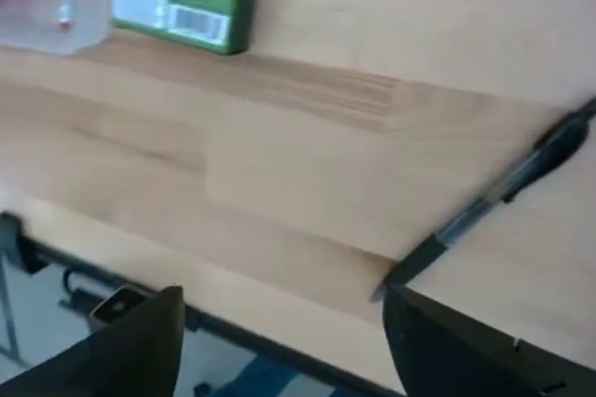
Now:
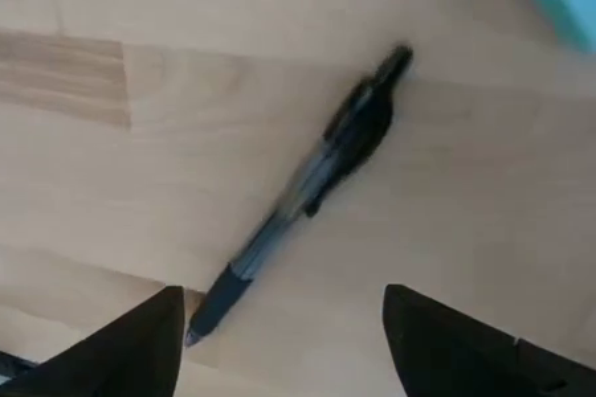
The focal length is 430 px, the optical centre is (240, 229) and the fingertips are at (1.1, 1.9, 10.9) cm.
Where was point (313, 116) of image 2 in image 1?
[524, 137]
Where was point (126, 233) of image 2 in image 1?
[347, 209]
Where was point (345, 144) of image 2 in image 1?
[549, 154]
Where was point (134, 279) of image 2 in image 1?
[335, 246]
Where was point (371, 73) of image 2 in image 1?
[574, 110]
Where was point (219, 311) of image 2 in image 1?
[412, 272]
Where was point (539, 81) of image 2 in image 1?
out of view
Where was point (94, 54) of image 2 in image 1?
[374, 84]
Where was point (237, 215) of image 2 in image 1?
[445, 200]
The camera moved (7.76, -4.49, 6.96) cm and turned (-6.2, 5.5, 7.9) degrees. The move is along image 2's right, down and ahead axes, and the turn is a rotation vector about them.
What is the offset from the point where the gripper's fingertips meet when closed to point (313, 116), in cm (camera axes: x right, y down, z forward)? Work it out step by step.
Match in image 1: (524, 137)
Lens distortion: small
Without the rotation = (524, 137) rotated by (6.2, -5.5, -7.9) degrees = (459, 59)
Disparity in x = 459 − 313 = 146 px
Pixels from centre = 459 − 240 = 219 px
Depth = (focal length × move right − pixels from centre × move ahead) / disparity = (430 × 7.76 − 219 × 6.96) / 146 = (3336.8 − 1524.24) / 146 = 1812.56 / 146 = 12.4 cm
Right of the camera = (x − centre x) × depth / focal length = (313 − 240) × 12.4 / 430 = 2.1 cm
Down from the camera = (y − centre y) × depth / focal length = (116 − 229) × 12.4 / 430 = -3.3 cm
Offset = (right, down, depth) − fingertips = (2.1, -3.3, 12.4) − (1.1, 1.9, 10.9) = (1.0, -5.2, 1.5) cm
Would closing now pinch that exact spot? no
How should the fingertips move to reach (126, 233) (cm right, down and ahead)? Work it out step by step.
Match in image 1: (347, 209)
Lens distortion: small
Without the rotation = (347, 209) rotated by (6.2, -5.5, -7.9) degrees = (298, 151)
Disparity in x = 298 − 126 = 172 px
Pixels from centre = 298 − 240 = 58 px
Depth = (focal length × move right − pixels from centre × move ahead) / disparity = (430 × 7.76 − 58 × 6.96) / 172 = (3336.8 − 403.68) / 172 = 2933.12 / 172 = 17.1 cm
Right of the camera = (x − centre x) × depth / focal length = (126 − 240) × 17.1 / 430 = -4.5 cm
Down from the camera = (y − centre y) × depth / focal length = (233 − 229) × 17.1 / 430 = 0.2 cm
Offset = (right, down, depth) − fingertips = (-4.5, 0.2, 17.1) − (1.1, 1.9, 10.9) = (-5.6, -1.7, 6.2) cm
Would closing now pinch that exact spot? no
